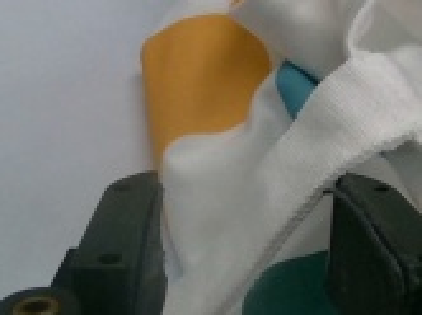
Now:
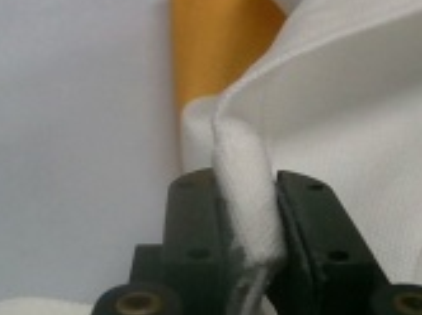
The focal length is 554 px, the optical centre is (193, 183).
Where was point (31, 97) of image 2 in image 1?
[36, 150]
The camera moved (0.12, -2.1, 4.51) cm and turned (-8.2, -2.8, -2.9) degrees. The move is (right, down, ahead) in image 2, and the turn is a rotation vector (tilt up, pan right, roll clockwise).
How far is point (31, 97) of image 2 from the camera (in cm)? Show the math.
In image 1: (36, 150)
Lens distortion: small
With the camera's turn undone = (36, 150) rotated by (8.2, 2.8, 2.9) degrees = (66, 63)
Shift in x = 66 - 31 = 35 px
Pixels from centre = 66 - 193 = -127 px
Depth = (focal length * move right - pixels from centre * move ahead) / shift = (554 * 0.12 - (-127) * 4.51) / 35 = (66.48 - (-572.77)) / 35 = 639.25 / 35 = 18.3 cm
